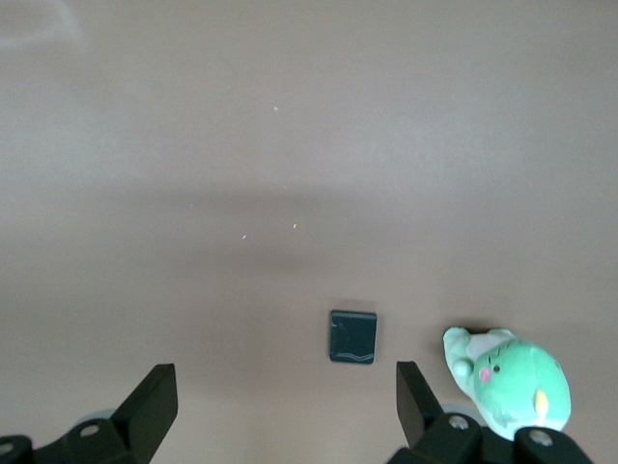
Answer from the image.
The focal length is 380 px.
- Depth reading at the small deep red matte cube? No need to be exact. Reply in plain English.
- I'd need a view that shows the small deep red matte cube, and this one doesn't.
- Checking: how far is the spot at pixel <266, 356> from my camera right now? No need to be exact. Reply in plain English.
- In camera coordinates, the spot at pixel <266, 356> has a depth of 63 cm.
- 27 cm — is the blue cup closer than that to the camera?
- The camera can't see the blue cup from here.
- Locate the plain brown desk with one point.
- <291, 145>
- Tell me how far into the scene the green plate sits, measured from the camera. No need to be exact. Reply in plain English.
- I can't find the green plate in this picture.
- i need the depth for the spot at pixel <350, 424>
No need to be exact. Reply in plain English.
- The distance from the camera to the spot at pixel <350, 424> is 63 cm.
